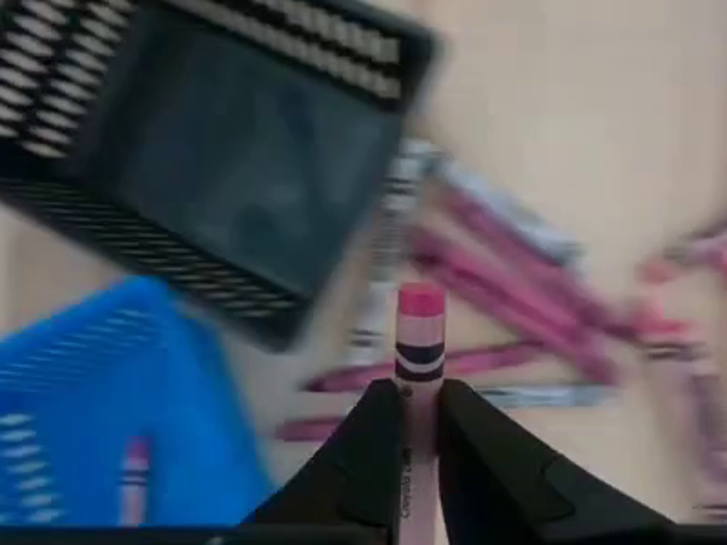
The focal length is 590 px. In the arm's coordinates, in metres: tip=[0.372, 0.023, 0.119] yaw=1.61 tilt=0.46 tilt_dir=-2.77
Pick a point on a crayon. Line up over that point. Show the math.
Crayon: pixel (419, 305)
Spot straight below the gripper: (450, 373)
Gap right in the image ≈ 0.000 m
Gap up in the image ≈ 0.017 m
Image right, in the arm's axes = (cos(yaw), sin(yaw)) = (cos(1.61), sin(1.61)) = (-0.039, 0.999)
Image up, in the arm's axes = (-sin(yaw), cos(yaw)) = (-0.999, -0.039)
Move = gap right × image right + gap up × image up = 0.000 × (-0.039, 0.999) + 0.017 × (-0.999, -0.039) = (-0.017, -0.001) m
Target = tip + move = (0.372, 0.023) + (-0.017, -0.001) = (0.355, 0.022) m
Distance to move = √((-0.017)² + (-0.001)²) = 0.017 m
Lined up already (within 0.02 m)? 0.017 < 0.02, so yes
